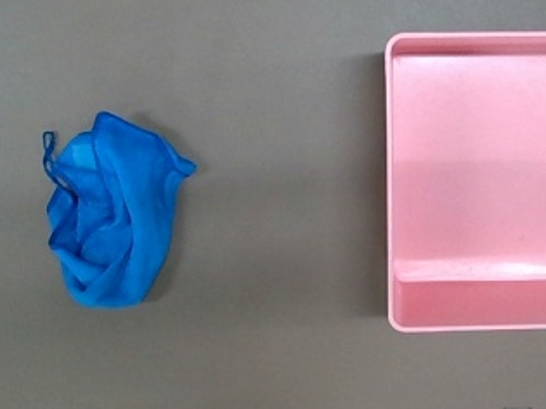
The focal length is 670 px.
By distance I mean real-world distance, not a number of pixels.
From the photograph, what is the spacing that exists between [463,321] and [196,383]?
27.9cm

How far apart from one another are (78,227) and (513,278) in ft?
1.35

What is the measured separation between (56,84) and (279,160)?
21.9 centimetres

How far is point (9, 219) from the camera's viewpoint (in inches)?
26.53

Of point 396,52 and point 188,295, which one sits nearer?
point 396,52

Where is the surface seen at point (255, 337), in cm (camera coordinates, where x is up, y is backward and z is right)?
(-12.9, -66.6, -1.5)

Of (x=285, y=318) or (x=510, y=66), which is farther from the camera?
(x=285, y=318)

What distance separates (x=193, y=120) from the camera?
2.076 feet

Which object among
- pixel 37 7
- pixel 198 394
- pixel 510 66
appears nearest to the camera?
pixel 510 66

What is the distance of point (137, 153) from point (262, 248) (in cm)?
14.5

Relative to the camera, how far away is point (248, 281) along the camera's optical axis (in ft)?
2.15

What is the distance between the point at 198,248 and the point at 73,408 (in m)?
0.21

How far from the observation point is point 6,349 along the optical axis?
70.0cm

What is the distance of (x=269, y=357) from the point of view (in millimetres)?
668

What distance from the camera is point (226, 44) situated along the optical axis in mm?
614

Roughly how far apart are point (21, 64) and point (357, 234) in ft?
1.15

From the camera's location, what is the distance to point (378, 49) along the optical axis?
59.6cm

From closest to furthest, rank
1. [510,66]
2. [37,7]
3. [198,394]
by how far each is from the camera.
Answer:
[510,66]
[37,7]
[198,394]

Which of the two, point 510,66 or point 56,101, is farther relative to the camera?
point 56,101

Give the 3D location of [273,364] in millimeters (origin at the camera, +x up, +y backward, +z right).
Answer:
(-157, -669, 2)

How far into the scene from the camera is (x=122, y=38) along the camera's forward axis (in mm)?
626

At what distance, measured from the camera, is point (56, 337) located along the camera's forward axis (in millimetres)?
692

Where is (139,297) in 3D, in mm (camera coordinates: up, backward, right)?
(-86, -645, -122)
